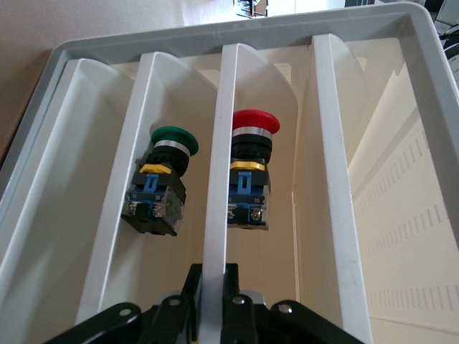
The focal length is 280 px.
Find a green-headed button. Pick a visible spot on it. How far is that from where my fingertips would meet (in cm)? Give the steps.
Where the fingertips would meet: at (214, 280), depth ~ 16.4 cm
Green-headed button: at (176, 134), depth ~ 20.7 cm
Forward = object depth - fingertip depth = 20.7 - 16.4 = 4.3 cm
Right of the fingertips ~ -3.1 cm
Down from the fingertips ~ -9.3 cm
Distance = sqrt(forward**2 + right**2 + down**2) = sqrt(4.3**2 + (-3.1)**2 + (-9.3)**2) = 10.7 cm
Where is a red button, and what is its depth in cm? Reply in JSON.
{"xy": [251, 117], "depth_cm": 18.9}
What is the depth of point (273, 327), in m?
0.11
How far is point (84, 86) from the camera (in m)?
0.23
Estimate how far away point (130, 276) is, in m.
0.18
